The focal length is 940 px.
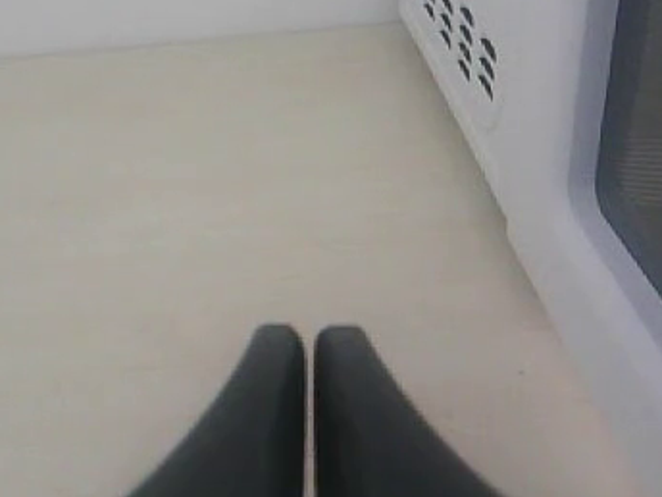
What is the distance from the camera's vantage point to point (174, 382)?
1.293 ft

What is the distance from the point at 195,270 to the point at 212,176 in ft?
0.27

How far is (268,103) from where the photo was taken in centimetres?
58.7

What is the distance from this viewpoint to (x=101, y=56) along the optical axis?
65.3 cm

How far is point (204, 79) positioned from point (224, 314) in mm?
240

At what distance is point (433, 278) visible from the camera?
0.44m

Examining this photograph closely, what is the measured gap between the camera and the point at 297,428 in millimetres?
91

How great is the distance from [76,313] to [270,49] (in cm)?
28.6

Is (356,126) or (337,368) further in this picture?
(356,126)

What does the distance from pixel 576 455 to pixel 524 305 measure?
84 millimetres

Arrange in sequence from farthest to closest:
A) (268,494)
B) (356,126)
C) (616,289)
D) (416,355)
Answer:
1. (356,126)
2. (416,355)
3. (616,289)
4. (268,494)

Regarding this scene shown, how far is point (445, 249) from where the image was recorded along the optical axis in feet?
1.50

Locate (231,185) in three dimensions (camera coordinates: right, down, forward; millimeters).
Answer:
(-54, -34, 512)

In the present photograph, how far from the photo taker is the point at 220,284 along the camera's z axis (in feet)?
1.46

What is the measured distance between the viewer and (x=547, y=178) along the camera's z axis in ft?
1.27

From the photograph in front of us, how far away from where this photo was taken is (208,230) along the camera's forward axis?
1.576ft

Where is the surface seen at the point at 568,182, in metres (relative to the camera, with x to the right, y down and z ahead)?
(0.091, -0.026, 0.364)

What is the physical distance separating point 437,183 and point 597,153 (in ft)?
0.53

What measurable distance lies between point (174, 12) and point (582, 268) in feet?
1.24

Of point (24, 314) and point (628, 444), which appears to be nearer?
point (628, 444)

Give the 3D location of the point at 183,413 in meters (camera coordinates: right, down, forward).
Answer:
(-0.058, 0.065, 0.380)

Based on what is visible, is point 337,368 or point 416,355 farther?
point 416,355

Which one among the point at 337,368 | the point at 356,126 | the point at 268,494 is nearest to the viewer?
the point at 268,494
